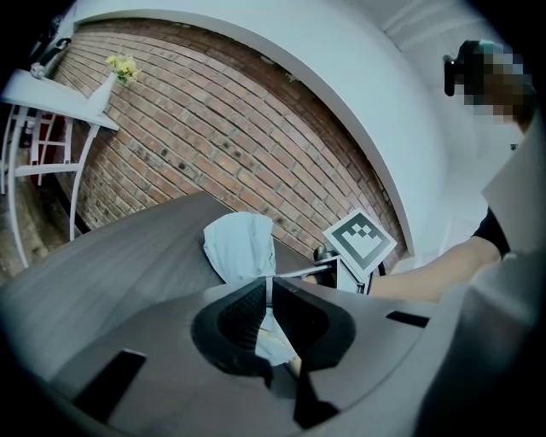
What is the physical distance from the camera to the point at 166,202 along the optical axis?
0.245m

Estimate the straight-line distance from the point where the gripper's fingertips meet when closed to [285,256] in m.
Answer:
0.424

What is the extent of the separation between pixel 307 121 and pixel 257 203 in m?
0.470

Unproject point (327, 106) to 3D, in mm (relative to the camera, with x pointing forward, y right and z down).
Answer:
(523, 290, -569)

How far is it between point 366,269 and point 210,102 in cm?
72.7

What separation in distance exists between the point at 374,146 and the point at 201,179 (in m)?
0.834

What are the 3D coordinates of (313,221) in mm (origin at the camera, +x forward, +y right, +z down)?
(676, 227, 36)

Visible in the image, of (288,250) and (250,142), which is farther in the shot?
(288,250)

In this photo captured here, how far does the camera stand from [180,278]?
0.449 feet

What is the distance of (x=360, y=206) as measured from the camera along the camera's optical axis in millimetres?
731

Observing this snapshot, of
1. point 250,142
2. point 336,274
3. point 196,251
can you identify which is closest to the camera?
point 336,274

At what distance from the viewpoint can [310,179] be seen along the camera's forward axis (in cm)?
61.2

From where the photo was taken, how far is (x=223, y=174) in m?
0.519

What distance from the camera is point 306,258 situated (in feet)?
2.358

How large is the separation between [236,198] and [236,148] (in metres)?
0.219

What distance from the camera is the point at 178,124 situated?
0.416 meters

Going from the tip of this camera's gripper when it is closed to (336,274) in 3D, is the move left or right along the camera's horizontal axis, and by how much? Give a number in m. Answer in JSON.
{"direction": "right", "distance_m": 0.057}

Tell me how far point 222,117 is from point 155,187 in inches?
16.84

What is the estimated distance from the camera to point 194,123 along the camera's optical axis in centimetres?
43.3

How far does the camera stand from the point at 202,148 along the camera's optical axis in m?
0.471

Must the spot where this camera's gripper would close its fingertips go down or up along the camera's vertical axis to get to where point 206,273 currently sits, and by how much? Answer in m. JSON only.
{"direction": "down", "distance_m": 0.039}

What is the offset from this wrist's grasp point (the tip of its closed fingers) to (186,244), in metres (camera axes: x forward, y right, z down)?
(0.089, -0.157, -0.001)

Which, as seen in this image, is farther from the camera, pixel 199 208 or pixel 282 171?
pixel 282 171

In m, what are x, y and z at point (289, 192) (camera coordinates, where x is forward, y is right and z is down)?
(0.606, 0.086, -0.107)

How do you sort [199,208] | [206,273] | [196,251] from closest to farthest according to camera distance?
[206,273]
[196,251]
[199,208]

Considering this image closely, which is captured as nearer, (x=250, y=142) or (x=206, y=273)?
(x=206, y=273)

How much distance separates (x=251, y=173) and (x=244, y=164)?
0.165 feet
